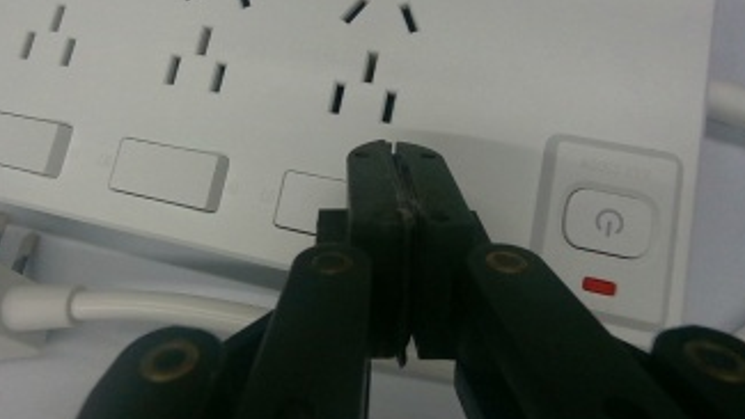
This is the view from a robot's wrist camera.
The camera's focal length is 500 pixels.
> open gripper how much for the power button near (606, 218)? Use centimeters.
1.2
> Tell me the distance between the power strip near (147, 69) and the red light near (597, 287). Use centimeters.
11.8
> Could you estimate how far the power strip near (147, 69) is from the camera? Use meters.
0.129
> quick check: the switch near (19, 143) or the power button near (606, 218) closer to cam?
power button
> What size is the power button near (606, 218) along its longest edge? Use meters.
0.018
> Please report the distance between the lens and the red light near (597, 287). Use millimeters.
103
